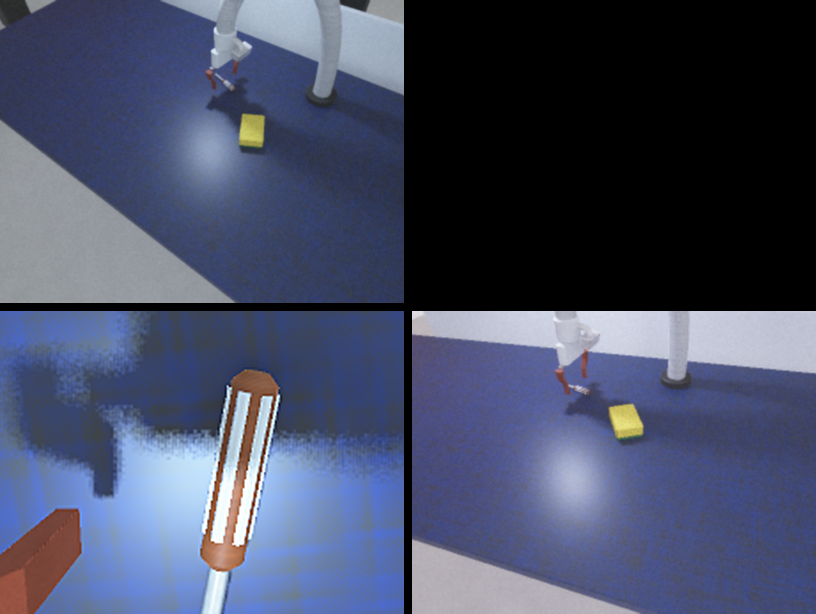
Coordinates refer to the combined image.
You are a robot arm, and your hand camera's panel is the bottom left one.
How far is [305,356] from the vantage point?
0.138m

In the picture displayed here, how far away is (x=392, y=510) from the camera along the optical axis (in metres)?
0.147

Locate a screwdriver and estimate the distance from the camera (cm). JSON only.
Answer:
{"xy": [233, 501], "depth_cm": 13.8}

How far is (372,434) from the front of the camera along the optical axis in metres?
0.141

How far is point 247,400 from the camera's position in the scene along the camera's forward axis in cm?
13.0

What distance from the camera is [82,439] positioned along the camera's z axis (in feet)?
0.501

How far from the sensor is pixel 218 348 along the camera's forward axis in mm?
140
